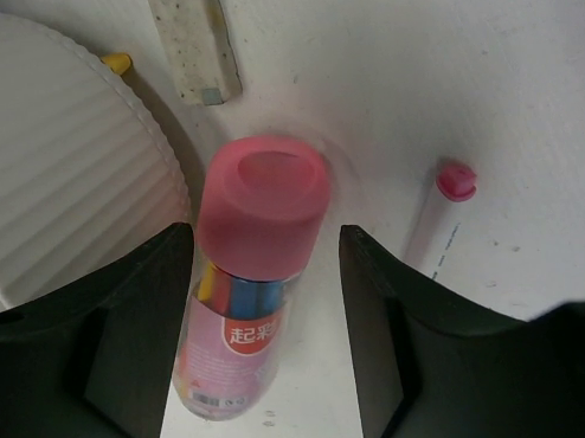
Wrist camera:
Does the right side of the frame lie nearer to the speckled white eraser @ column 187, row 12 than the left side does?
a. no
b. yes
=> a. no
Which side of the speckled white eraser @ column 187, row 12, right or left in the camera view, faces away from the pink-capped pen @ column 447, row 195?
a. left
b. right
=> a. left
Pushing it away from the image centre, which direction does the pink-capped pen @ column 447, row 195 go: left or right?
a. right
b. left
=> a. right
